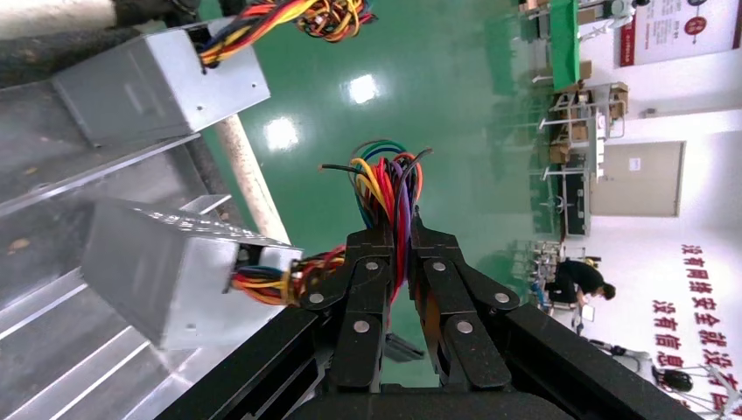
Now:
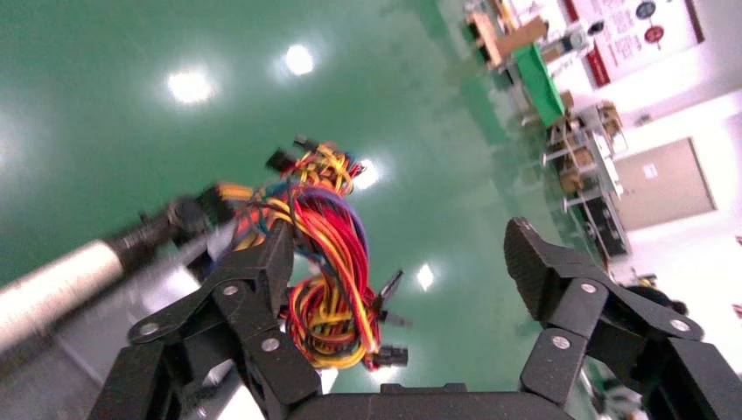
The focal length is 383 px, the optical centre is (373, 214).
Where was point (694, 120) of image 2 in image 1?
[694, 126]
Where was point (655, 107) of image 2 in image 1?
[665, 103]
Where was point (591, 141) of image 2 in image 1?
[592, 118]
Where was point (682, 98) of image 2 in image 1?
[693, 101]
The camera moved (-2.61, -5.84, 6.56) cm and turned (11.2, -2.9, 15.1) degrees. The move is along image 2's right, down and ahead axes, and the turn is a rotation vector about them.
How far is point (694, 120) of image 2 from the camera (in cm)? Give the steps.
Same point in image 1: (694, 126)
Lens distortion: small
Without the rotation = (694, 126) rotated by (-11.2, 2.9, -15.1) degrees = (687, 118)
Shift in x = 687 - 694 = -7 px, too small to triangulate
Depth by eye: about 455.8 cm
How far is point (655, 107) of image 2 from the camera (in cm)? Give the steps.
Same point in image 1: (665, 103)
Lens distortion: small
Without the rotation = (665, 103) rotated by (-11.2, 2.9, -15.1) degrees = (650, 105)
Shift in x = 650 - 655 = -5 px, too small to triangulate
Depth by eye: about 472.4 cm
